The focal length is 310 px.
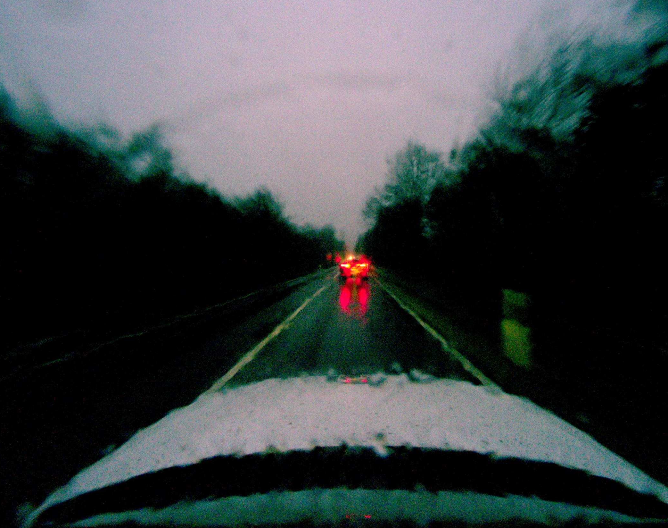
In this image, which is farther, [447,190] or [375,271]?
[447,190]

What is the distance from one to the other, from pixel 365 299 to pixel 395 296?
7.65m

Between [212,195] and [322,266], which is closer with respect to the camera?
[212,195]

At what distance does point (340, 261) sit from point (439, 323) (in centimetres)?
1318

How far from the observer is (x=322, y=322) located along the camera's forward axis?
25.2ft

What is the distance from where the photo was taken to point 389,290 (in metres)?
14.6

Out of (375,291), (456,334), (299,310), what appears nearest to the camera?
(456,334)

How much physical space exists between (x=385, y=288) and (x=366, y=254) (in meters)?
4.51

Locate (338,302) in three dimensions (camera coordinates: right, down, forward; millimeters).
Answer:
(325, 2444, 20073)

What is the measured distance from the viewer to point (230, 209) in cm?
3447

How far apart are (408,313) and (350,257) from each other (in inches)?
463

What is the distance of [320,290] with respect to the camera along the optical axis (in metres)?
15.2

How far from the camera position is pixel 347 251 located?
796 inches

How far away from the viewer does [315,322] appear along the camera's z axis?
297 inches

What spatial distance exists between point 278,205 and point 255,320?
36.5 meters

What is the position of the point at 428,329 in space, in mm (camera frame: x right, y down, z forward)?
(2046, 1396, 6663)

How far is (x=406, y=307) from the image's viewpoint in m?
9.59

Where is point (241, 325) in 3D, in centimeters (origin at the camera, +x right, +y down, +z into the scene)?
(-215, 142, 741)

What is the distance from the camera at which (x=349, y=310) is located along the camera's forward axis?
65.7ft

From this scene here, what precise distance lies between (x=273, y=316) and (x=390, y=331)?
3.56 m

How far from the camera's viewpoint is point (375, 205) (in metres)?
41.1

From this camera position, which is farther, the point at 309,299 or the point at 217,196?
the point at 217,196

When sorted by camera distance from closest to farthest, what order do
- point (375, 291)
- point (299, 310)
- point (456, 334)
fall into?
point (456, 334), point (299, 310), point (375, 291)
